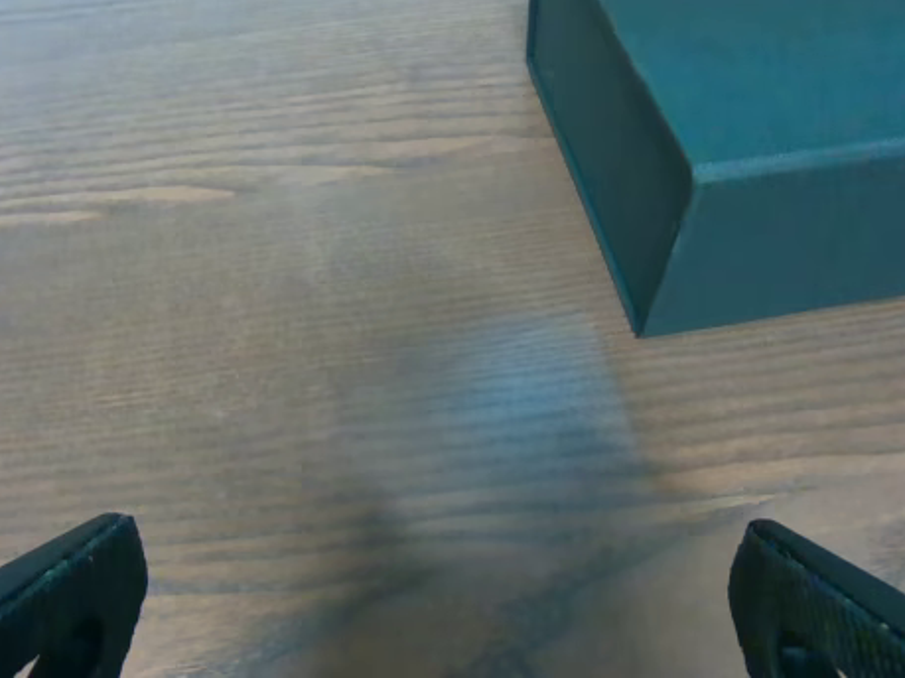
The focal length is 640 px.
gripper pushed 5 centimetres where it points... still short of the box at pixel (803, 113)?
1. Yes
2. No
1
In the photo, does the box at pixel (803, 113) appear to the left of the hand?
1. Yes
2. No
2
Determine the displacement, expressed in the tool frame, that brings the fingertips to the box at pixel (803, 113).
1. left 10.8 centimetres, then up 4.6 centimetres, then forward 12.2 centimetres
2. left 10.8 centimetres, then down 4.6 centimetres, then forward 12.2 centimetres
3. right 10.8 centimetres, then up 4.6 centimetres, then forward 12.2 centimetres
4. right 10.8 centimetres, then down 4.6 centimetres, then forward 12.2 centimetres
3
